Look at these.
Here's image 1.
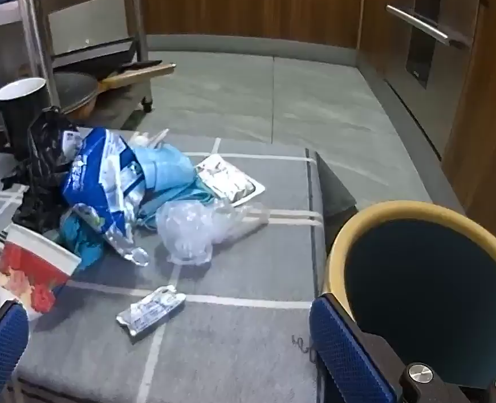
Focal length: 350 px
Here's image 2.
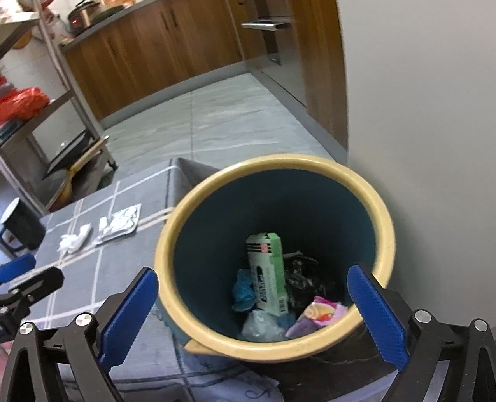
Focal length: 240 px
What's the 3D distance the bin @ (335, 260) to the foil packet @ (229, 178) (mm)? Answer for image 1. 184
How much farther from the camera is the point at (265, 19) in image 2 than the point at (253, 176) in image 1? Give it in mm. 254
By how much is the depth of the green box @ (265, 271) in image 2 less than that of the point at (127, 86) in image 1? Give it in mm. 631
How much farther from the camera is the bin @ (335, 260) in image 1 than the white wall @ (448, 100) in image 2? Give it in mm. 192
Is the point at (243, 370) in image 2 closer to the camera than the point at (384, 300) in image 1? Yes
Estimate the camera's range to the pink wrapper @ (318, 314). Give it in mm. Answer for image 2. 294
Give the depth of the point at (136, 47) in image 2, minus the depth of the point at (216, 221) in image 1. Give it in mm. 921
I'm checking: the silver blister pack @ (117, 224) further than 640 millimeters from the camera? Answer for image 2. No
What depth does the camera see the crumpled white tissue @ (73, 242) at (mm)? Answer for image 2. 352
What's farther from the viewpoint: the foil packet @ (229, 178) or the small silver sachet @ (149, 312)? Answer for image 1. foil packet
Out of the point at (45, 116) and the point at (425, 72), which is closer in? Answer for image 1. point at (45, 116)
